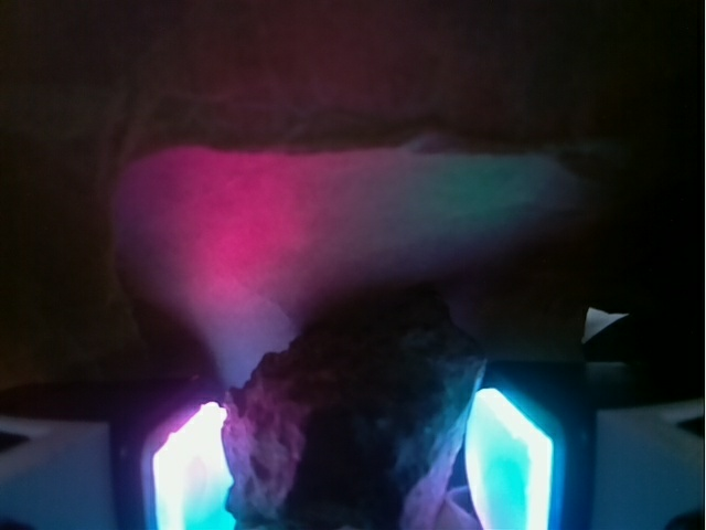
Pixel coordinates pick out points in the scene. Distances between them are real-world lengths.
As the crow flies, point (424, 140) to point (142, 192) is 6 cm.
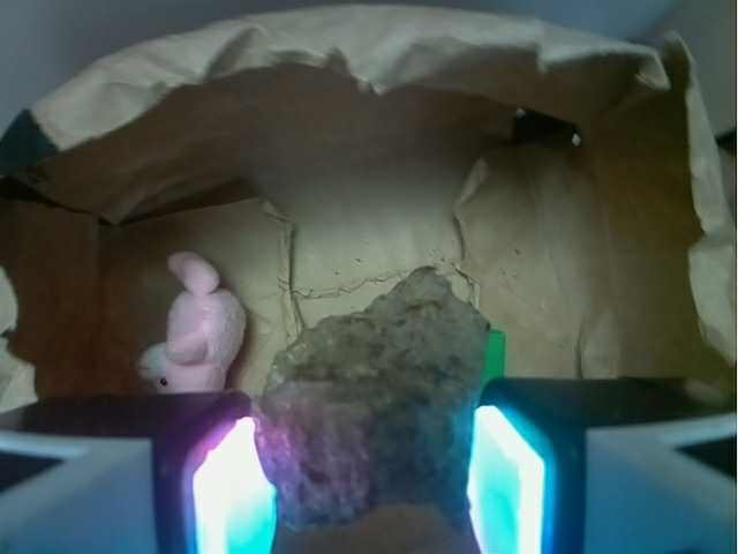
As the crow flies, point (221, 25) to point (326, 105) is 9 cm.
